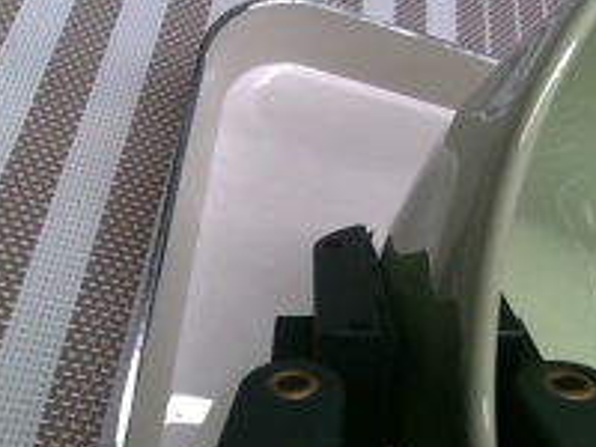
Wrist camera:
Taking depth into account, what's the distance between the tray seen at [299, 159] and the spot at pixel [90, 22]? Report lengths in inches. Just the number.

2.6

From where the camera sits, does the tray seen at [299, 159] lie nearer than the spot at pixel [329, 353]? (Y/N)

N

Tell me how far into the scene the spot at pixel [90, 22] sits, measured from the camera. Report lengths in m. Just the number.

0.173

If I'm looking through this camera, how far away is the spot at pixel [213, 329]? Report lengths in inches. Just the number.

5.5

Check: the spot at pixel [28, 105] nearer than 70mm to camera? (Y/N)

N

